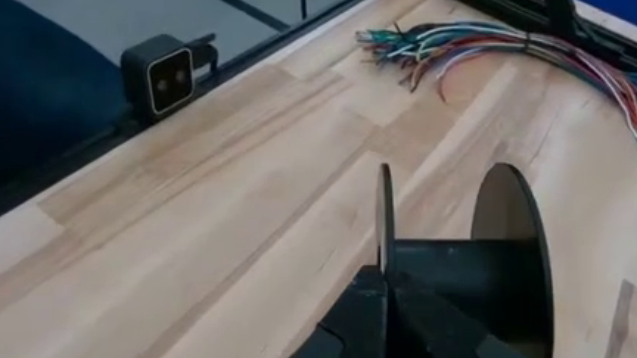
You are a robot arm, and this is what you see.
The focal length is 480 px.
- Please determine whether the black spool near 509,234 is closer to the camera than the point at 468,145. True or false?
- true
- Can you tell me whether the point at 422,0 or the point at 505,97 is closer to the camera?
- The point at 505,97 is in front.
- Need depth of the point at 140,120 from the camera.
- The depth is 0.374 m.
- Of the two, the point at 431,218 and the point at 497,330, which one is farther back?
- The point at 431,218 is further.
